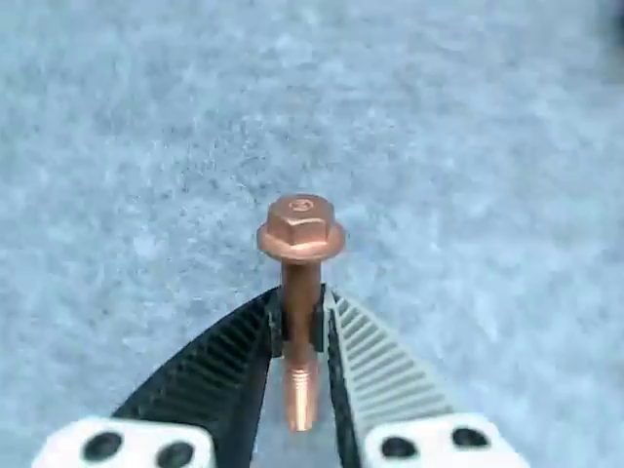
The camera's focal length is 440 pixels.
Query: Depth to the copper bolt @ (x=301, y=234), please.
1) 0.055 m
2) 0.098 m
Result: 2
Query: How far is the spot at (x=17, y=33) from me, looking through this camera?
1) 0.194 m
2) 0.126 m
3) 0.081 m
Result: 2
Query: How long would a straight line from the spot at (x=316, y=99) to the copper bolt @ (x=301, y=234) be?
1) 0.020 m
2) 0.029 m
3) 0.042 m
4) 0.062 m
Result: 3
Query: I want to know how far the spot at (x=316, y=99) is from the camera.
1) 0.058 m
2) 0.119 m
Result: 2
